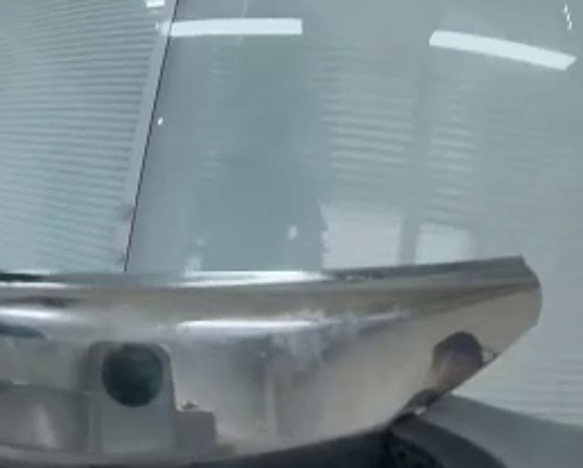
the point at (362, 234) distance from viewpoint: 0.627 meters.
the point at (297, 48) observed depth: 0.654 meters.
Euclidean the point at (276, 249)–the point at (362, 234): 0.156 meters.
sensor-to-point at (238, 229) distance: 0.636 meters.
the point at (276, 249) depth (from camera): 0.632 meters.
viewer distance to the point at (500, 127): 0.624 meters.
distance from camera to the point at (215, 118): 0.651 meters.
